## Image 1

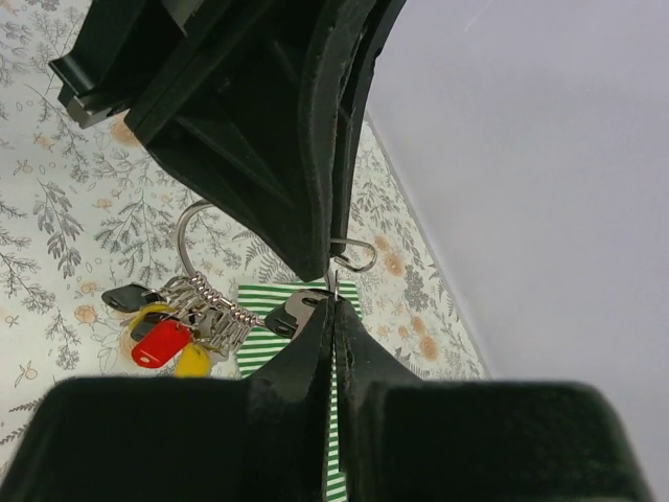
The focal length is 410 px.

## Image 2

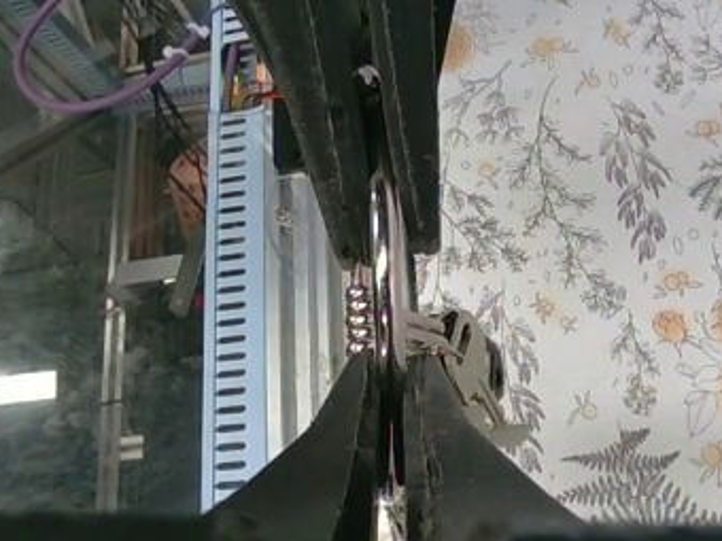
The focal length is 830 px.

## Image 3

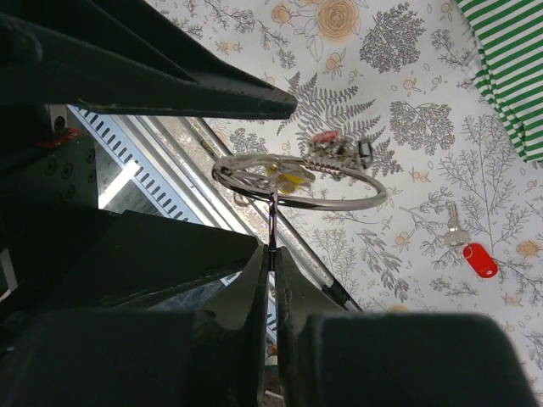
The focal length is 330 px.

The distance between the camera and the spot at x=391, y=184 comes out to 37 cm.
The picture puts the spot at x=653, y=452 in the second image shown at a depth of 44 cm.
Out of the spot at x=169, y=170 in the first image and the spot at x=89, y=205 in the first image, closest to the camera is the spot at x=169, y=170 in the first image.
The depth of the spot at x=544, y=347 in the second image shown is 47 cm.
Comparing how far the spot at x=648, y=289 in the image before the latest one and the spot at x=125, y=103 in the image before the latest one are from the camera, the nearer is the spot at x=648, y=289 in the image before the latest one.
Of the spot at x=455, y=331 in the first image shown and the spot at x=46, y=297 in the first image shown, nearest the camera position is the spot at x=46, y=297 in the first image shown.
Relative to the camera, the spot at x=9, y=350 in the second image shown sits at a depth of 55 cm.
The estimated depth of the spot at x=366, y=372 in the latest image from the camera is 3 cm.
